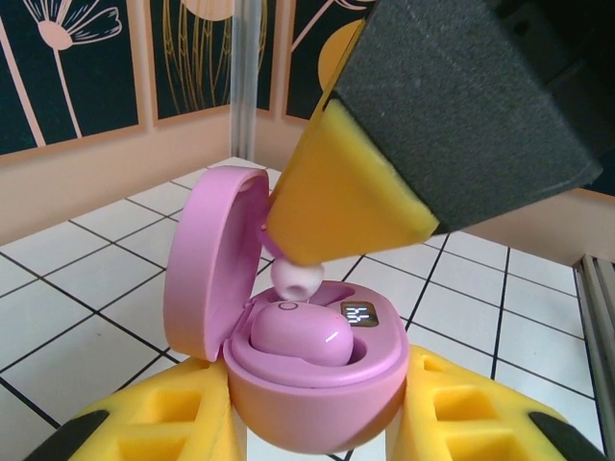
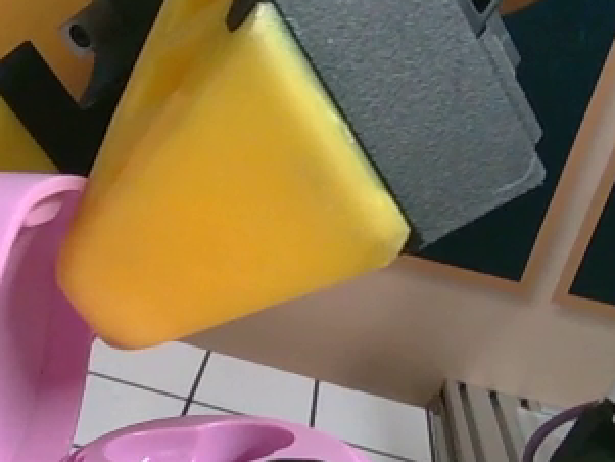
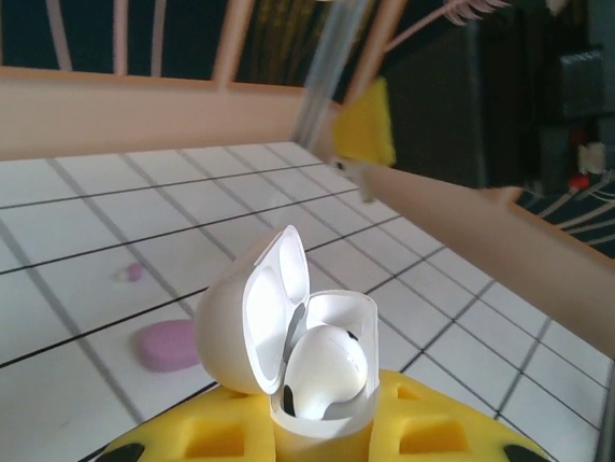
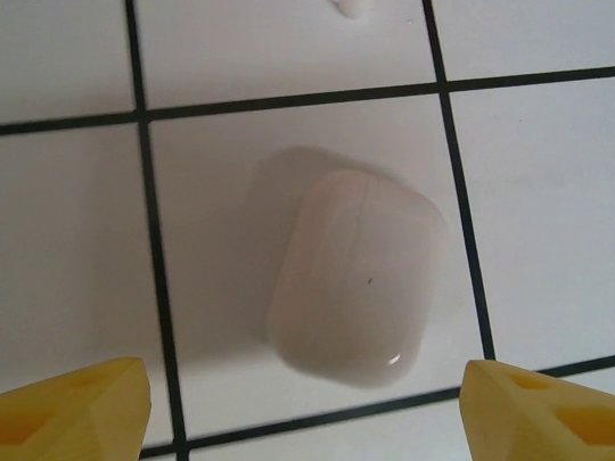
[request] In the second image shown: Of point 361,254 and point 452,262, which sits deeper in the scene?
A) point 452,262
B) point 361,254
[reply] A
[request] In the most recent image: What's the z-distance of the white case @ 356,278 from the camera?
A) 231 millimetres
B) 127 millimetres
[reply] B
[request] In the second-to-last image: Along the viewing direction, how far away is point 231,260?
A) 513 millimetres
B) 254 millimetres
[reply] A
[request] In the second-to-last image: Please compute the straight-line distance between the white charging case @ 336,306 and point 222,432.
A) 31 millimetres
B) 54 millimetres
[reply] B
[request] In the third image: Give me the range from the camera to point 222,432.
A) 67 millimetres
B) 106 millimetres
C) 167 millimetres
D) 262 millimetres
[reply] A
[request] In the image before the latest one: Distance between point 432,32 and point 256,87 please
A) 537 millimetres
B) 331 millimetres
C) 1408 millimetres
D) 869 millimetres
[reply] B
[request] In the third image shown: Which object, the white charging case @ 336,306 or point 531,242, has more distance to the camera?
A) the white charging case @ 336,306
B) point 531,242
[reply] B
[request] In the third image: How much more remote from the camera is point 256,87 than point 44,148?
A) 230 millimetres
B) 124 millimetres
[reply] A
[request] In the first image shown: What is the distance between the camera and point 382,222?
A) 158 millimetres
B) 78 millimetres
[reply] B
